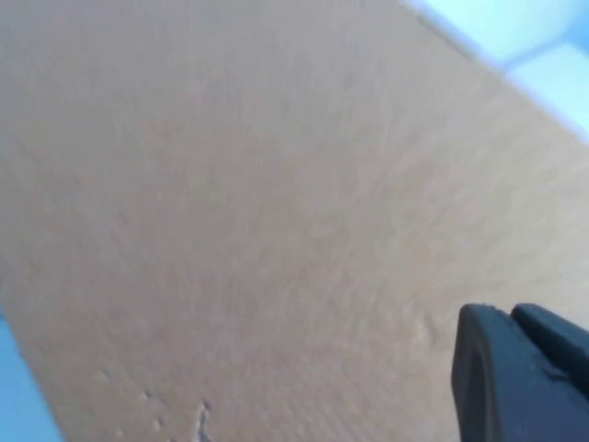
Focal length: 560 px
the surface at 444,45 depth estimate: 13.9 inches
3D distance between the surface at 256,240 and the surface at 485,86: 7.0 inches
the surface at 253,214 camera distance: 10.2 inches
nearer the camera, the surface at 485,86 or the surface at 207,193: The surface at 207,193
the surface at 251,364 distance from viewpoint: 8.5 inches
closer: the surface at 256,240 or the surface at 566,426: The surface at 566,426
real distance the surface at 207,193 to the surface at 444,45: 7.5 inches
